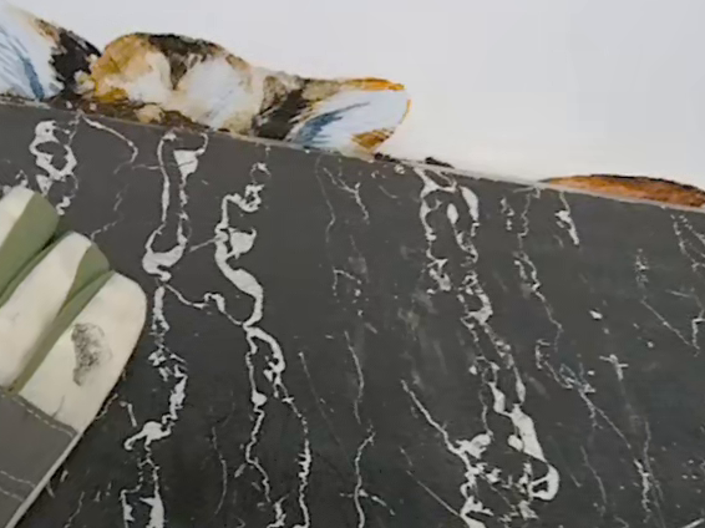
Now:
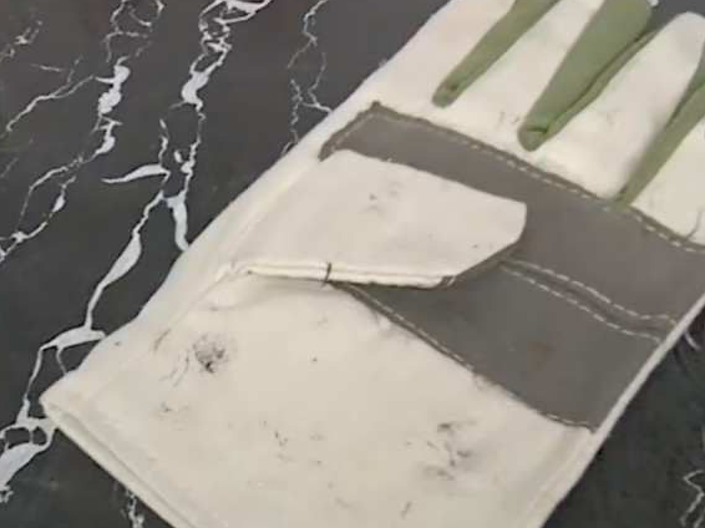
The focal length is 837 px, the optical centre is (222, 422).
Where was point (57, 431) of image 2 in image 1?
out of view
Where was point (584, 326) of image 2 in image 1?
out of view
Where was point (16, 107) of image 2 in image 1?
out of view
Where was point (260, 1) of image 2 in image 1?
out of view
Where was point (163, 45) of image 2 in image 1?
out of view
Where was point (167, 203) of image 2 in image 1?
out of view
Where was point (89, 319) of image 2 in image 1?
out of view
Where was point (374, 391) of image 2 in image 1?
out of view
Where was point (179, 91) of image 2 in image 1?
out of view
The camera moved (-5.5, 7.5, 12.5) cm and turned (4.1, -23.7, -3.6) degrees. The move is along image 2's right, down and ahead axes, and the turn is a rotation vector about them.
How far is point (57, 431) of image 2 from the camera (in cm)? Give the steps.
Same point in image 1: out of view, so can't triangulate
Depth by eye: about 23.7 cm
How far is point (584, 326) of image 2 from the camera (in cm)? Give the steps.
Same point in image 1: out of view, so can't triangulate
Depth by eye: about 23.1 cm
